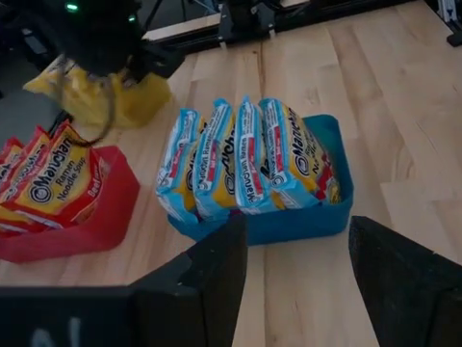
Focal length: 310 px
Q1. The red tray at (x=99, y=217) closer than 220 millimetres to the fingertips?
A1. no

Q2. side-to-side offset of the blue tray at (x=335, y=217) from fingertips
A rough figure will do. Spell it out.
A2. right: forty-eight millimetres

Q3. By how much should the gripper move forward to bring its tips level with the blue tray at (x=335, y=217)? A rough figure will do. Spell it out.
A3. one hundred seventy-four millimetres

